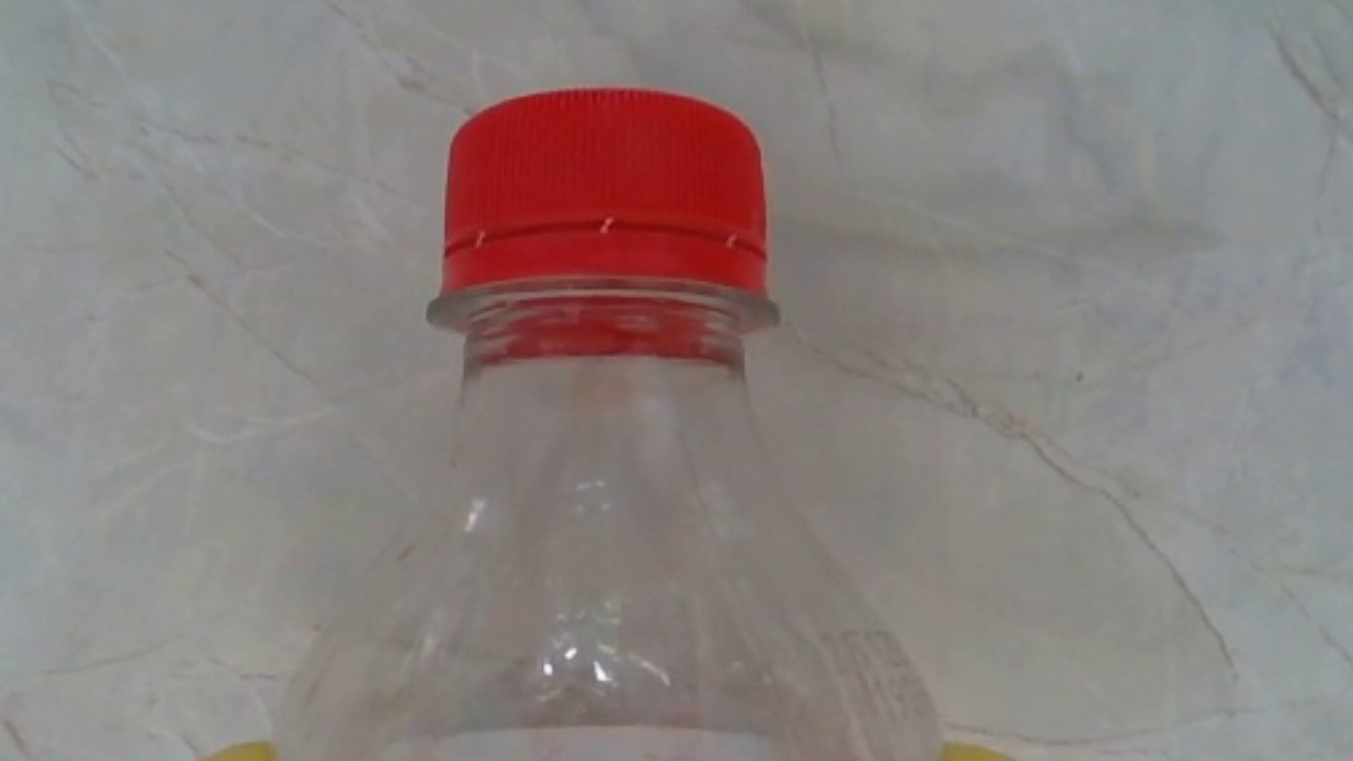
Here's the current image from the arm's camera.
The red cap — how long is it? roughly 2.7 centimetres
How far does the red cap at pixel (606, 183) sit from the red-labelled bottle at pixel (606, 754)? roughly 4.3 centimetres
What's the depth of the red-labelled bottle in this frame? roughly 6.9 centimetres
